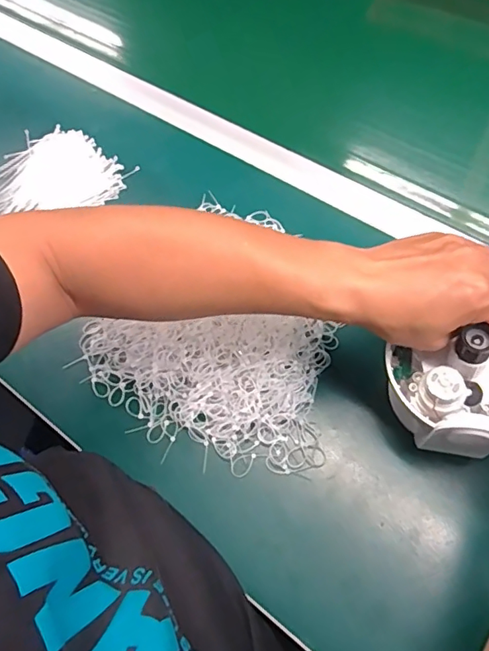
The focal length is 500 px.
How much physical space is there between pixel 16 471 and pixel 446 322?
0.914 ft

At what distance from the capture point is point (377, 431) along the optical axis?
1.416ft

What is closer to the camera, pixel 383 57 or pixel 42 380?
pixel 42 380

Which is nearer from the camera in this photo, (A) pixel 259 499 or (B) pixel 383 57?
(A) pixel 259 499

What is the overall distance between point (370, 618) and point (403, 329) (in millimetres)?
217

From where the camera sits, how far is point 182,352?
1.480 ft

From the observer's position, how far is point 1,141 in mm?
626

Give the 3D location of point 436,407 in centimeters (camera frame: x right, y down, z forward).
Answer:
(13.4, 5.6, 34.8)

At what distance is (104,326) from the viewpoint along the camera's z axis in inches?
19.10

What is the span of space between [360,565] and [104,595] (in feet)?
0.65

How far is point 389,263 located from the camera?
1.105 feet

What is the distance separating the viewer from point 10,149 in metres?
0.62

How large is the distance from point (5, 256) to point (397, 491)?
1.111 feet

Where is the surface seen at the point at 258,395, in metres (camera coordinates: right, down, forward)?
(0.012, 0.058, 0.427)

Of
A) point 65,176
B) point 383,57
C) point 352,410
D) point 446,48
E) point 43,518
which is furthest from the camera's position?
point 383,57

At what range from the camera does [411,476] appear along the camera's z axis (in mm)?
412

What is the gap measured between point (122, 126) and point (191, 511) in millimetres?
452

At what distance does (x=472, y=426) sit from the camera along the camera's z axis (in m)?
0.33

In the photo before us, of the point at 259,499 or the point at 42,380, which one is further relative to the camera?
the point at 42,380

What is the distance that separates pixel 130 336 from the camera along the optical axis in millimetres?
468

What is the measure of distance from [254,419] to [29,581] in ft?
0.75

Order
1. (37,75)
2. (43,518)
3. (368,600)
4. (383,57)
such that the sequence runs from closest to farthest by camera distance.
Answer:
(43,518), (368,600), (37,75), (383,57)

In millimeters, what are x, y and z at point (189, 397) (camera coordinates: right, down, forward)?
(-47, 61, 436)
